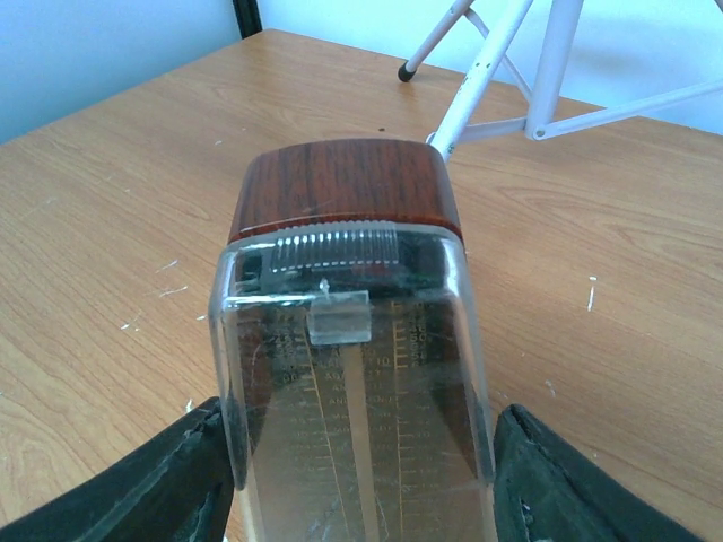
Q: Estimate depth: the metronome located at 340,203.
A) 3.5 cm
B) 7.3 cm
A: B) 7.3 cm
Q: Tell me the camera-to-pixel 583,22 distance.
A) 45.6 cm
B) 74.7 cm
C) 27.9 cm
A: A) 45.6 cm
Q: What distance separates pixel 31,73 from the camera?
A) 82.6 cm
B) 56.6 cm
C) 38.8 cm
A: B) 56.6 cm
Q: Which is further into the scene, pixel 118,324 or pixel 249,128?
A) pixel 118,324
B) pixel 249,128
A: B) pixel 249,128
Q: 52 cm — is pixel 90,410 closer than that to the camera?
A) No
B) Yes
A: B) Yes
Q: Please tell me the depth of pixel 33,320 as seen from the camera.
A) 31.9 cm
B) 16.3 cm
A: A) 31.9 cm
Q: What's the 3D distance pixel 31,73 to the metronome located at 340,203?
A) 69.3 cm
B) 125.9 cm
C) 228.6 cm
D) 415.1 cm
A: A) 69.3 cm
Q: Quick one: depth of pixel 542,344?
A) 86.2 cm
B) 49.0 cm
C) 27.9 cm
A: C) 27.9 cm
